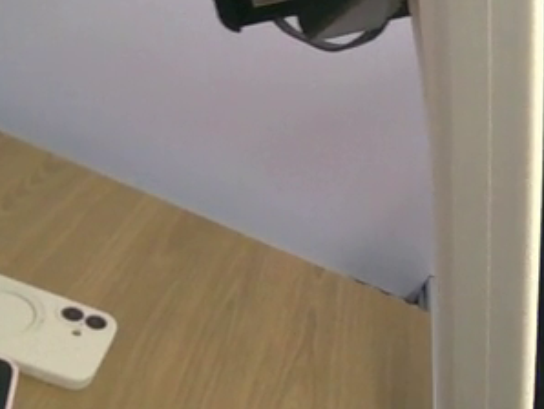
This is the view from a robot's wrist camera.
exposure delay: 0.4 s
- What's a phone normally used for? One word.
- Communication
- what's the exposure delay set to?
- 0.4 s
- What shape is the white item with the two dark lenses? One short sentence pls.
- It's a flat rectangle with rounded corners.
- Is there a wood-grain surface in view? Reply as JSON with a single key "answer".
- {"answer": "yes"}
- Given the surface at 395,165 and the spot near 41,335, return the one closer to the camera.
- The spot near 41,335
